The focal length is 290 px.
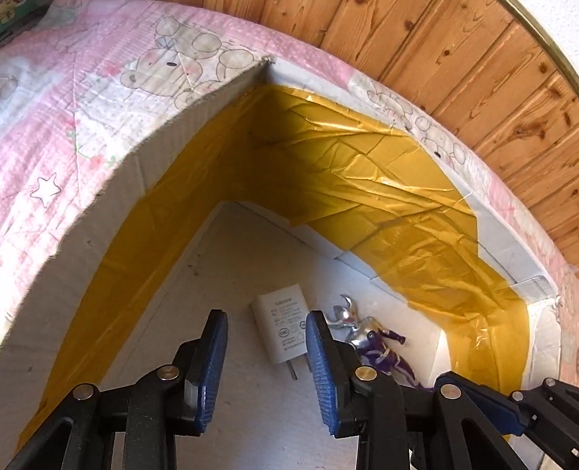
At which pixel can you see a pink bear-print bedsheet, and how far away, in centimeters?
[34, 130], 16.8 centimeters

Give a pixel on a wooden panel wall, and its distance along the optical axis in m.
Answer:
(408, 18), 0.253 m

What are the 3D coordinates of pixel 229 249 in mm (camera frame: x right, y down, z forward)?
(-40, 9, 189)

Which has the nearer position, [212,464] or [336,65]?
[212,464]

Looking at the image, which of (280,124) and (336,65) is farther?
(336,65)

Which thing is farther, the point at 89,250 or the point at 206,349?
the point at 206,349

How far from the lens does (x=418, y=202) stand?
0.438ft

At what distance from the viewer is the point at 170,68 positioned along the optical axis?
0.788 ft

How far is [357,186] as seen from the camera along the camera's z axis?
0.144 meters

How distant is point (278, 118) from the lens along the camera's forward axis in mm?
125

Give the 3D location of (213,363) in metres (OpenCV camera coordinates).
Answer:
(-0.024, 0.042, 0.085)

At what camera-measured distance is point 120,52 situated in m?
0.228

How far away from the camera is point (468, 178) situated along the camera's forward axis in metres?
0.338

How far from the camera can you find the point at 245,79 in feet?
0.322

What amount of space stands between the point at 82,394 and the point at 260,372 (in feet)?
0.402

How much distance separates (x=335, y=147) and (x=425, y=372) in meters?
0.192

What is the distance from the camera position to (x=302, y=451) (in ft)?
0.499

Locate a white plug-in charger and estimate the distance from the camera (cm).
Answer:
(279,331), 16.1 cm

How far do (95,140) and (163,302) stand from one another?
0.146 metres

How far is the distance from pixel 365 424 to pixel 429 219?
11.0 centimetres
